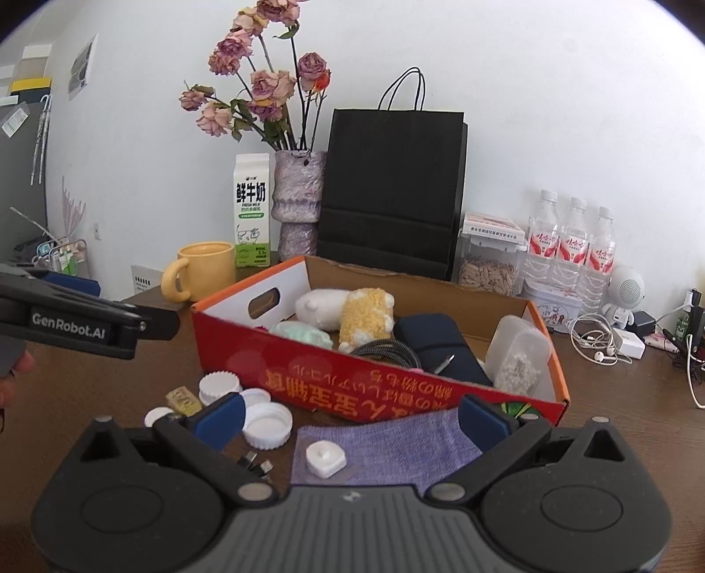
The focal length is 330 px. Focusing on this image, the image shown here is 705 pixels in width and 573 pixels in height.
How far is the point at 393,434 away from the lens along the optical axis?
0.763ft

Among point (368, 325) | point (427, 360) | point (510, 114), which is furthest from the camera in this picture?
point (510, 114)

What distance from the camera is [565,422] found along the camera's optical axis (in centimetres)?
27.1

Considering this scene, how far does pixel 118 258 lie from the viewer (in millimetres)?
1186

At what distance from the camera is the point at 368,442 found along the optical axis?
9.43 inches

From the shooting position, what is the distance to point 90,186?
115.0 centimetres

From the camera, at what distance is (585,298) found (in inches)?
19.91

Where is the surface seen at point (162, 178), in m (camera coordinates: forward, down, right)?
(0.913, -0.482, -0.655)

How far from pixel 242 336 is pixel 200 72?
3.200ft

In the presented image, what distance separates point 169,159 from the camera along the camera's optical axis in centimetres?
87.5

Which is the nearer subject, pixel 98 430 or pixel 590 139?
pixel 98 430

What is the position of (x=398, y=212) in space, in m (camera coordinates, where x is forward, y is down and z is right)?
(0.548, -0.184, 0.078)

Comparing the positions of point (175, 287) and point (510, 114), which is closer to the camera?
point (175, 287)

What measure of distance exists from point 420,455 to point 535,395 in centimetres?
12.1

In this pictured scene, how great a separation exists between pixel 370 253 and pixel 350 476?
0.448 metres

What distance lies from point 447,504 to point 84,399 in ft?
1.139

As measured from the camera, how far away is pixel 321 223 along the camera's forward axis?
61.6 centimetres

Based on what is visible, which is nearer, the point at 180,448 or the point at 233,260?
the point at 180,448

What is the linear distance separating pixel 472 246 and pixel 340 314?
0.267 metres

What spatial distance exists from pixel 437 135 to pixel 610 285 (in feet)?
1.393

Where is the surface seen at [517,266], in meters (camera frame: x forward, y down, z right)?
(0.497, -0.086, 0.275)

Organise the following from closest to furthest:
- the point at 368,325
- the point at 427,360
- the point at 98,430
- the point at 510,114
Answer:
the point at 98,430 < the point at 427,360 < the point at 368,325 < the point at 510,114

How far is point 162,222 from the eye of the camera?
97.8cm
